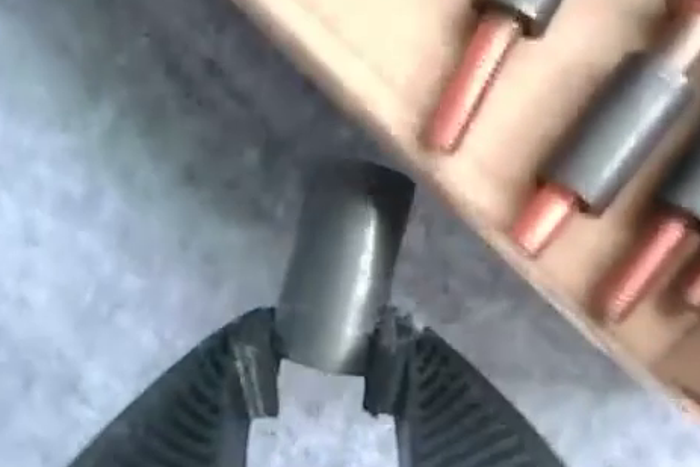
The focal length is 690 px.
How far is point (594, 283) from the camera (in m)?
0.156
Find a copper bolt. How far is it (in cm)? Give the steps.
Location: (498, 32)
Edge pixels: (431, 149), (507, 15)
Span in pixels = sqrt((507 - 431)**2 + (149 - 15)**2) = 154 px
True span ~ 3.2 cm
Depth = focal length * true span / span in pixels = 690 * 3.2 / 154 = 14.3 cm
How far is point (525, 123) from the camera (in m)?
0.154
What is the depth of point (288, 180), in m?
0.162
